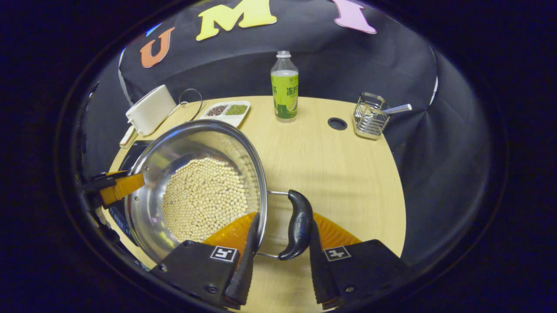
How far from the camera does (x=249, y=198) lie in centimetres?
18.7

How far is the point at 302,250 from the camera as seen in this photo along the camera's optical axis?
0.09 m

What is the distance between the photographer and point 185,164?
0.23m

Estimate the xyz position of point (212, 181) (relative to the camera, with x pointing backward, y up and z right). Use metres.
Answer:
(-0.219, -0.042, -0.118)

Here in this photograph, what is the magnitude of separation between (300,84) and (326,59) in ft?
0.57

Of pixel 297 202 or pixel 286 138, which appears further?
pixel 286 138

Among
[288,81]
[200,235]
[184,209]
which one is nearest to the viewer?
[200,235]

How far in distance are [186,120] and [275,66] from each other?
0.38m

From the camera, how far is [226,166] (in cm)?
22.8

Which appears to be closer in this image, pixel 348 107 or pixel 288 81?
pixel 288 81

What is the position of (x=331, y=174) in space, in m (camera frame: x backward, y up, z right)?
(-0.269, -0.034, 0.105)

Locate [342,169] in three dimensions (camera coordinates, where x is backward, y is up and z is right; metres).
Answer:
(-0.274, -0.023, 0.132)

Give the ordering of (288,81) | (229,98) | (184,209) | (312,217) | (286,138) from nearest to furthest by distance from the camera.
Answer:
(312,217)
(184,209)
(288,81)
(286,138)
(229,98)

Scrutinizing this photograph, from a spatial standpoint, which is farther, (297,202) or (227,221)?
(227,221)

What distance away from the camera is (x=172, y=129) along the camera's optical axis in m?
0.19

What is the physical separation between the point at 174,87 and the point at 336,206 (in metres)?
0.88

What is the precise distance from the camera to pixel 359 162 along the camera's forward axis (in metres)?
0.28

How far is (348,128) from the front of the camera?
0.35 m

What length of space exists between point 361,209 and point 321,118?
29.1 centimetres

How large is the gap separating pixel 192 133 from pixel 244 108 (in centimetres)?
24.0

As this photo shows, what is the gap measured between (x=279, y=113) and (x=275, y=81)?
3.95 inches

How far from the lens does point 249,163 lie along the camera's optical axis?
16.7 centimetres

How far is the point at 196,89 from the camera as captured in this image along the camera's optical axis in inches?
20.07
